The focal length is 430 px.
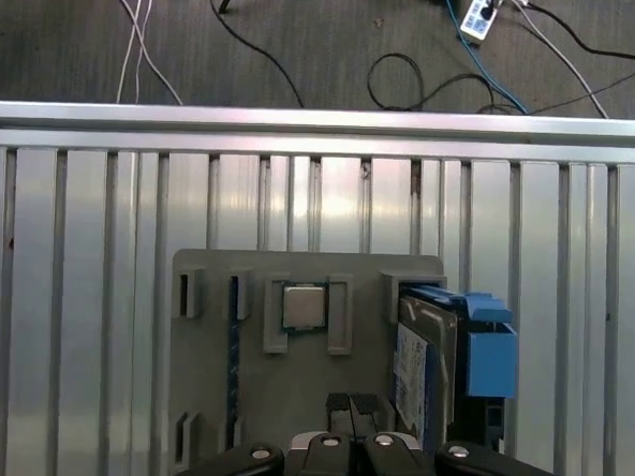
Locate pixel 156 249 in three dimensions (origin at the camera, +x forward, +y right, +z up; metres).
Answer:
(0.337, -0.127, -0.009)

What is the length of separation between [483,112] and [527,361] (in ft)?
3.377

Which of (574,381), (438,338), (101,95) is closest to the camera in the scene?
(438,338)

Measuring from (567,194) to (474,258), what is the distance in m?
0.094

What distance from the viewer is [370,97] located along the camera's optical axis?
1.207 m

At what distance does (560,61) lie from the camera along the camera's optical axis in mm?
1215

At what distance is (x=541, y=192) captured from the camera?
1.117ft

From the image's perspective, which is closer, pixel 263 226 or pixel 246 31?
pixel 263 226

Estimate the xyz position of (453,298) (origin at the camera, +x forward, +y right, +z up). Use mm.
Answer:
(197, 63, -28)

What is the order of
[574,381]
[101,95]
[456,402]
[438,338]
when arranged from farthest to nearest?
[101,95]
[574,381]
[438,338]
[456,402]

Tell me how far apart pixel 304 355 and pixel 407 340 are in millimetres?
92

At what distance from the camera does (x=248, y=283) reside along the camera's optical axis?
0.314 m

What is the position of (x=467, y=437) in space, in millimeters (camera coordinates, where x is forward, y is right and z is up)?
(177, 64, -85)

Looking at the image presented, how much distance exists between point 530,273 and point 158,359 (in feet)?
0.995

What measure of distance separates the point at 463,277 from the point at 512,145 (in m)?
0.113

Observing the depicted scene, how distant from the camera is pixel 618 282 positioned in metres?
0.336

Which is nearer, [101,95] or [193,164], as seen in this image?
[193,164]

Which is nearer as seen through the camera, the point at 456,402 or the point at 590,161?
the point at 456,402

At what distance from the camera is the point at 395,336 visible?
30.7 cm

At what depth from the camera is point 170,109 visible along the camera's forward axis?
1.116ft

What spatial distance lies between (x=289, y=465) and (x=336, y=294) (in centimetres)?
21.1

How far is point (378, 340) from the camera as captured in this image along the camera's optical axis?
323 mm

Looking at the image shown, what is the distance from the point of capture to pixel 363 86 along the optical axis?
1.207 meters
